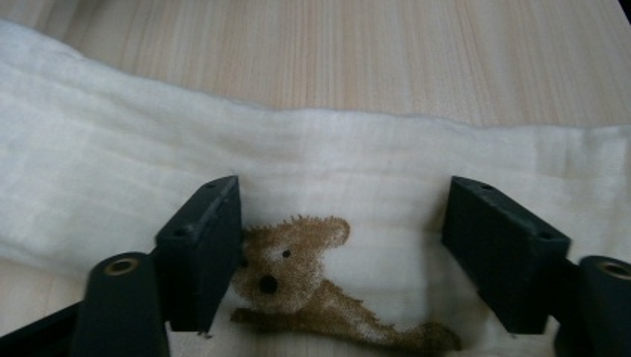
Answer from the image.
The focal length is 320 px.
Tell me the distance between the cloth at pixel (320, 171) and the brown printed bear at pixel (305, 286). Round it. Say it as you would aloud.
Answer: Three centimetres
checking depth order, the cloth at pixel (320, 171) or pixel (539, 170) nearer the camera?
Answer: The cloth at pixel (320, 171)
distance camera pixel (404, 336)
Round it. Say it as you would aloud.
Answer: Eight centimetres
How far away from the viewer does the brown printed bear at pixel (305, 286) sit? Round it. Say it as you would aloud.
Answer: Eight centimetres
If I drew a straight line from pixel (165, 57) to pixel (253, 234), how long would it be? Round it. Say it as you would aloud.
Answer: Ten centimetres
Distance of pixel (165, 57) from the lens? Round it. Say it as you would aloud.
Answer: Fourteen centimetres
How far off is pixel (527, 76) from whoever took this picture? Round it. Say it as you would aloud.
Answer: Fourteen centimetres
